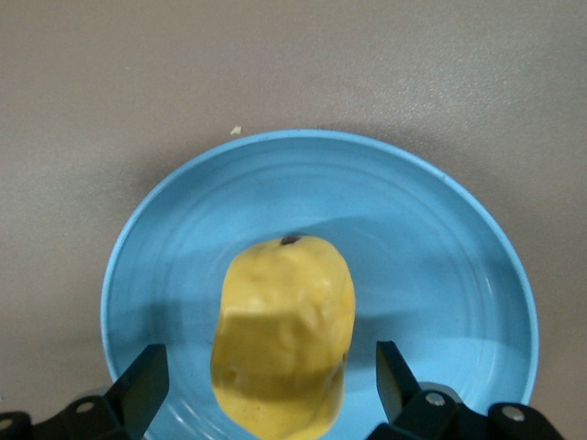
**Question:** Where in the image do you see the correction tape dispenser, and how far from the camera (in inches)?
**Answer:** I can't see the correction tape dispenser here.

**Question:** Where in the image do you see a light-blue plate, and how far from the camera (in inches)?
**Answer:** 432,248, 6 inches

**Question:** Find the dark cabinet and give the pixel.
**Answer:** I don't see the dark cabinet anywhere in the frame.

